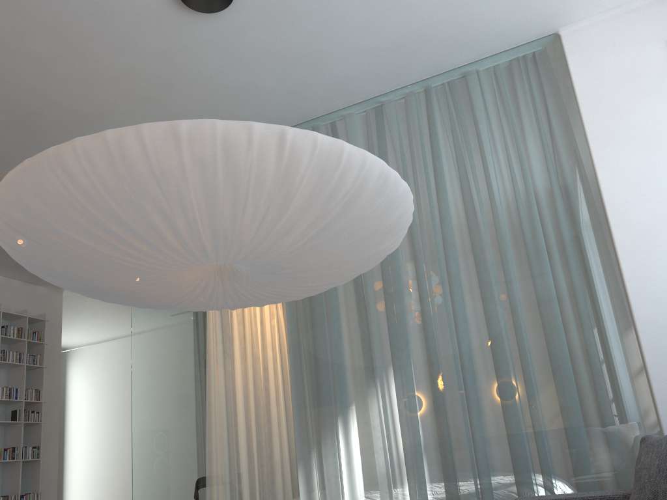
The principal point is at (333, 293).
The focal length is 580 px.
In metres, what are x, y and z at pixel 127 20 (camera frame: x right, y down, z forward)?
(-0.94, -1.24, 2.62)

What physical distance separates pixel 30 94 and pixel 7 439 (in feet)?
11.2

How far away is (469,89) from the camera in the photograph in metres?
3.13

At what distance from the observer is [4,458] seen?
490 cm

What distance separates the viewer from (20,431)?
5.09 metres

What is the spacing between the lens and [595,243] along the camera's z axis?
8.84 ft

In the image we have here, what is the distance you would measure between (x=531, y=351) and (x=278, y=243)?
1479 millimetres

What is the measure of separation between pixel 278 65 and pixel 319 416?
6.13ft

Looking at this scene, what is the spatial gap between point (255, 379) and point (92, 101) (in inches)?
69.7

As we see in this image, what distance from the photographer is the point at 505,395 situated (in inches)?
107

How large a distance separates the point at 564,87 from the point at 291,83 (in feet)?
4.69

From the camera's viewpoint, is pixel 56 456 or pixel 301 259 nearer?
pixel 301 259

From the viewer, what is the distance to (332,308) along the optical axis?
3185 millimetres

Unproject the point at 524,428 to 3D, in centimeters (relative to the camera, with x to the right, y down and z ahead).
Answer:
(88, 62, 265)

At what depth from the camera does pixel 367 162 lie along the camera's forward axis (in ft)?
5.51

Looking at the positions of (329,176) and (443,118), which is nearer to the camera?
(329,176)

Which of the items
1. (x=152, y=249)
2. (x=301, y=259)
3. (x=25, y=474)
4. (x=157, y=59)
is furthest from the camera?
(x=25, y=474)

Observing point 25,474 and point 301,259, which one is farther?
point 25,474

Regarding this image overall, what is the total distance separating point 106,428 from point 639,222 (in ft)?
23.8

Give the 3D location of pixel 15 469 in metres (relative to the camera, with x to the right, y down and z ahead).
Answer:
(-2.77, 1.53, 5.02)

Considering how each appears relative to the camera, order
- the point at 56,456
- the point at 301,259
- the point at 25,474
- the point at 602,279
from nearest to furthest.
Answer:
the point at 301,259 → the point at 602,279 → the point at 25,474 → the point at 56,456

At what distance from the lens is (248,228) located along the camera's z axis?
1.71 m

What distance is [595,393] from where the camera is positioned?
101 inches
